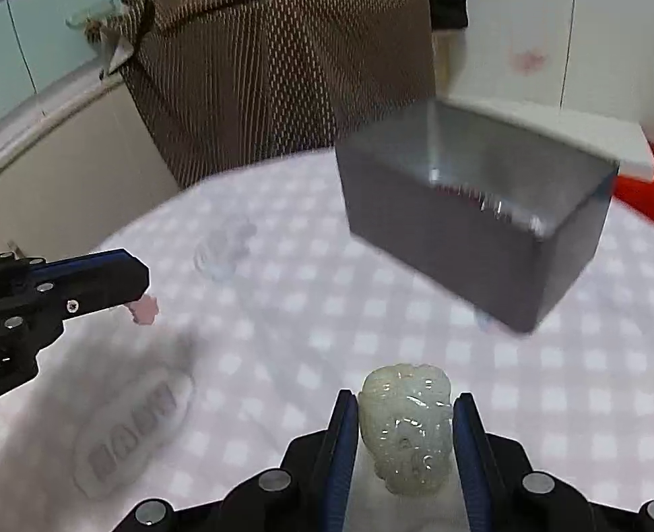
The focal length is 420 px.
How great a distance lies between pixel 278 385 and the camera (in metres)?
0.207

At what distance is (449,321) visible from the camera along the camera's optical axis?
214mm

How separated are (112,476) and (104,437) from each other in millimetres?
27

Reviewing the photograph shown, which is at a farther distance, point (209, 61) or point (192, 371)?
point (209, 61)

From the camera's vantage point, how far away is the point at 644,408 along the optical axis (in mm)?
147

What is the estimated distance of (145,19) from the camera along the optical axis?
2.344ft

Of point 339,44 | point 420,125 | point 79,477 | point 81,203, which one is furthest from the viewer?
point 81,203

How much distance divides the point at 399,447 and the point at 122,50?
941mm

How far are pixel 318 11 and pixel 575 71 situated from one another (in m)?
0.874

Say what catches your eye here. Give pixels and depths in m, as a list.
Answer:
- pale green carved jade pendant [406,430]: 0.114 m
- pink charm [143,309]: 0.166 m

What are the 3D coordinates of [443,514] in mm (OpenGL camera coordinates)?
(44, -101, -142)

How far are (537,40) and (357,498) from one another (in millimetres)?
1297

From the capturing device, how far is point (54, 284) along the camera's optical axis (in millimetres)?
133

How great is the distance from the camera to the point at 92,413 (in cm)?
21.7

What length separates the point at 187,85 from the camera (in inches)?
29.41

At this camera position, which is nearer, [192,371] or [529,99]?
[192,371]

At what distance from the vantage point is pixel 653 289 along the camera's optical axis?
0.194m

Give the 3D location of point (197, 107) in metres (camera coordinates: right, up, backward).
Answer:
(-0.273, 0.321, -0.780)
